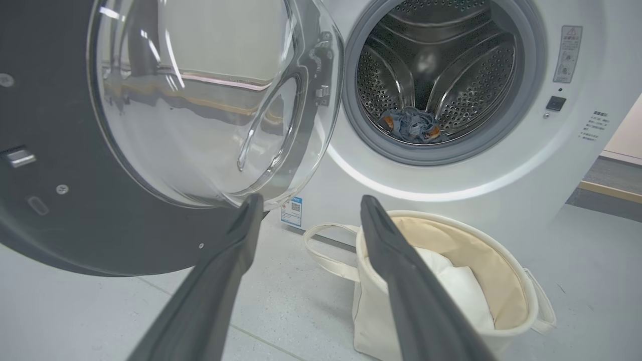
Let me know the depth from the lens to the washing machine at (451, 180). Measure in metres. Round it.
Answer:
Looks like 0.52 m.
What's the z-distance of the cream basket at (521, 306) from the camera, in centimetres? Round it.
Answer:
39 cm.
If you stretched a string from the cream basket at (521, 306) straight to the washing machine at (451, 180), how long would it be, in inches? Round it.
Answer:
Looks like 10 in.
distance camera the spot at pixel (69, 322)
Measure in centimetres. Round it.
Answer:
Maybe 49 cm.
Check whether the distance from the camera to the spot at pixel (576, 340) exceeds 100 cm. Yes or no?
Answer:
no
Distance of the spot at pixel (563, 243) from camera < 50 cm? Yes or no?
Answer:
no
